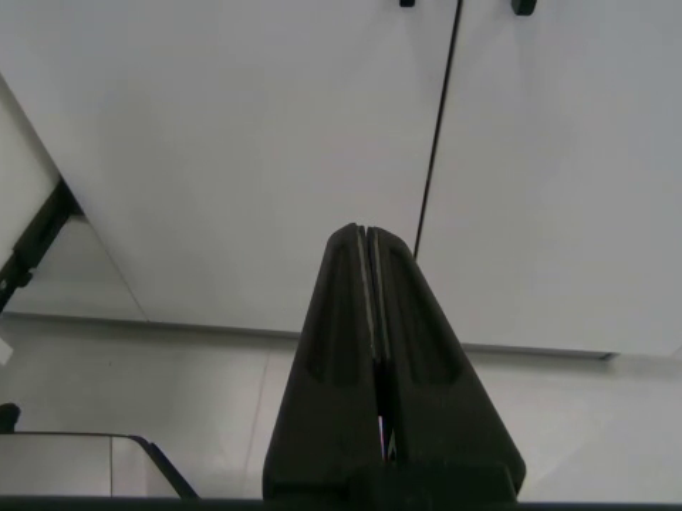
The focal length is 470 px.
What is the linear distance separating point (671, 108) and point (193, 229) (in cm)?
45.9

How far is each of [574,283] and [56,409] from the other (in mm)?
744

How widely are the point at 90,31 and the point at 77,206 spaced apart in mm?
226

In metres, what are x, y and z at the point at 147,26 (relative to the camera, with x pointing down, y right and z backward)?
(-0.169, -0.143, -0.332)

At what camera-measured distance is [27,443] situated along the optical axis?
484mm

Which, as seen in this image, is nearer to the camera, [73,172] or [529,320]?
[73,172]

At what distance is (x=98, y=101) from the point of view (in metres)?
0.386

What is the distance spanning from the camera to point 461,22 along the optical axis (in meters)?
0.323

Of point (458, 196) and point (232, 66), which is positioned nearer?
point (232, 66)

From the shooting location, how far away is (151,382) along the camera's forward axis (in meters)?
0.703

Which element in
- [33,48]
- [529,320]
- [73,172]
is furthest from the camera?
[529,320]

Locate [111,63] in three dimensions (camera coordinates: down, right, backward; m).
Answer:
(-0.153, -0.182, -0.357)

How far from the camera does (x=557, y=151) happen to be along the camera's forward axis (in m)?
0.407

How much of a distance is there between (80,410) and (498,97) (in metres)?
0.700

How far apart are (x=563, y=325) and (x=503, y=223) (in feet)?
0.754

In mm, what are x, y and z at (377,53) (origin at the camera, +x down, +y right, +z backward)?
(-151, 27, -342)

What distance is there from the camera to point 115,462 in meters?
0.477

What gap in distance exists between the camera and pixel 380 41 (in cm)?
33.5

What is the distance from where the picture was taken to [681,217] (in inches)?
18.18

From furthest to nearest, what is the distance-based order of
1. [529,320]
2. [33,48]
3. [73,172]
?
[529,320] → [73,172] → [33,48]

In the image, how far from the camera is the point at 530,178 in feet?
1.414

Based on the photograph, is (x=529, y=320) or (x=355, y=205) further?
(x=529, y=320)

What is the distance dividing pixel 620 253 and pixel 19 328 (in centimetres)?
90.0
